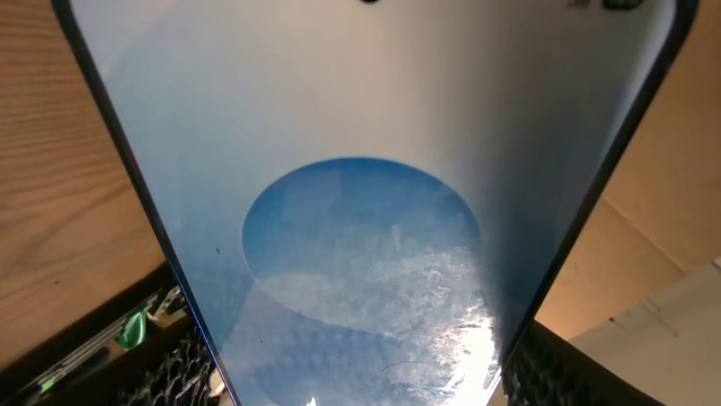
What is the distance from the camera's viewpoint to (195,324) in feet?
0.27

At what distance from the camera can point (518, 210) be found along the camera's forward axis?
62mm

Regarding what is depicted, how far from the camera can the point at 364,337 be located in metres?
0.08

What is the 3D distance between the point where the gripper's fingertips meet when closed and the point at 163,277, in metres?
0.40

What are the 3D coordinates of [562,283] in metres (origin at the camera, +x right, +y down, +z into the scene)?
(0.502, 0.201, 0.915)

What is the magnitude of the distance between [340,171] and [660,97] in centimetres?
90.9

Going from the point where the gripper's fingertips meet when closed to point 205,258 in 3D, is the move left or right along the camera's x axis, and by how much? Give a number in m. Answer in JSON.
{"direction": "left", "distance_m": 0.030}

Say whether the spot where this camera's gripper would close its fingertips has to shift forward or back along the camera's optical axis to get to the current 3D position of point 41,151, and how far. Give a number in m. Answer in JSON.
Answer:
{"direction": "forward", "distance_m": 0.059}

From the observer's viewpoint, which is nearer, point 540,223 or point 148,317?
point 540,223

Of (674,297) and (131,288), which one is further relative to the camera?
(674,297)

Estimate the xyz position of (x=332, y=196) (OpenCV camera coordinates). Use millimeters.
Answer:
(-5, -1, 63)

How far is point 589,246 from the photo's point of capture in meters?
0.86

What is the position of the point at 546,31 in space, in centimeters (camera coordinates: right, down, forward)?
(2.3, -2.2, 4.6)

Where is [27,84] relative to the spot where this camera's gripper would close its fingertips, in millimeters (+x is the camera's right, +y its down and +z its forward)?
(-117, -76, 33)

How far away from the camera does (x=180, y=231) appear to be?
0.07 meters

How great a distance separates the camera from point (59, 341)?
317mm

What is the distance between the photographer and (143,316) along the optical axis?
0.41 m

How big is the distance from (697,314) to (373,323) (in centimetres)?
368.7

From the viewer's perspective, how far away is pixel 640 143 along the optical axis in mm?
758

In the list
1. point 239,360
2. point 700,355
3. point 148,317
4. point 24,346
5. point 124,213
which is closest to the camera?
point 239,360

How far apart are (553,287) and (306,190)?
1.02m

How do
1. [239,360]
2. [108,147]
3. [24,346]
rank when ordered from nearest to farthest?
1. [239,360]
2. [108,147]
3. [24,346]

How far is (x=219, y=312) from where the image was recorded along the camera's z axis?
0.259 feet

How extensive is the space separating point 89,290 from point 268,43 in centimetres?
34.3

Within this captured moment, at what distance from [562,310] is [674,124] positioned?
19.47 inches

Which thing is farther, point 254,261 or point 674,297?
point 674,297

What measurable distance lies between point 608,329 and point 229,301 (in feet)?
12.18
